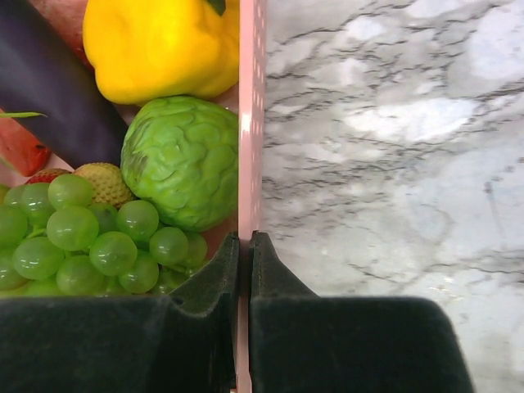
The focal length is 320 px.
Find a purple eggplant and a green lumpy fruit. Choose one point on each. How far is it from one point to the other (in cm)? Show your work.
Purple eggplant: pixel (44, 79), depth ≈ 16.6 cm
Green lumpy fruit: pixel (178, 165), depth ≈ 14.9 cm
Difference in the image plane ≈ 8.9 cm
Depth difference = 16.6 - 14.9 = 1.7 cm
Total distance = √(difference in the image plane² + depth difference²) = √(8.9² + 1.7²) = 9.1 cm
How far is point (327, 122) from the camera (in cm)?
20.4
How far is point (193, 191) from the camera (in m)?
0.153
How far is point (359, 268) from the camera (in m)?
0.214
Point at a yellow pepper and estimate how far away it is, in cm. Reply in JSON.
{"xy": [151, 49], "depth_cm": 15.0}
